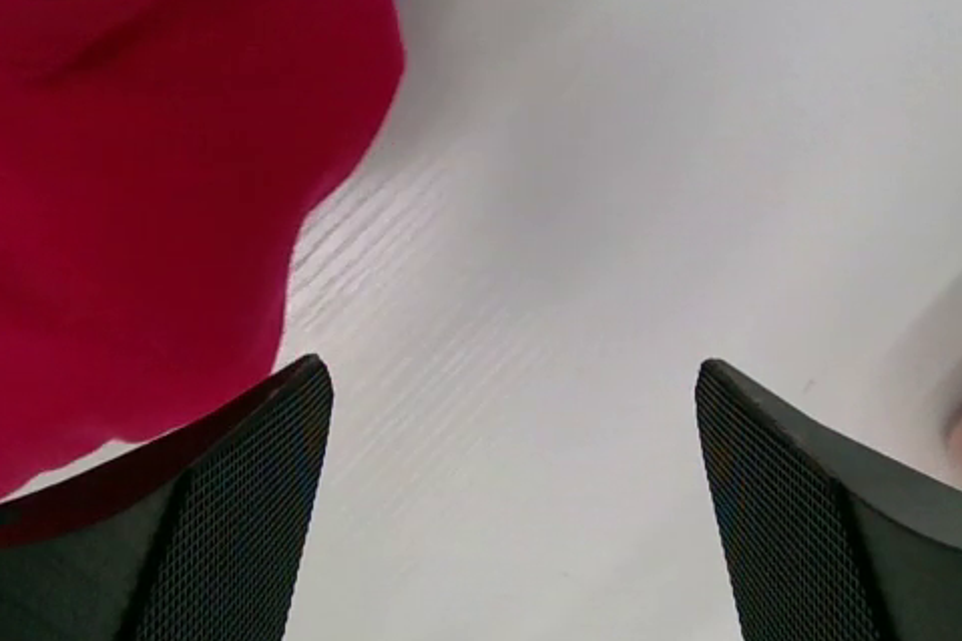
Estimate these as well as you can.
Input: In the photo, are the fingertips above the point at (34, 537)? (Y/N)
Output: Y
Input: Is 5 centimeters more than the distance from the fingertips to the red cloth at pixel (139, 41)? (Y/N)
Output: N
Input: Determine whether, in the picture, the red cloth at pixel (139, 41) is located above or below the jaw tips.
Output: above
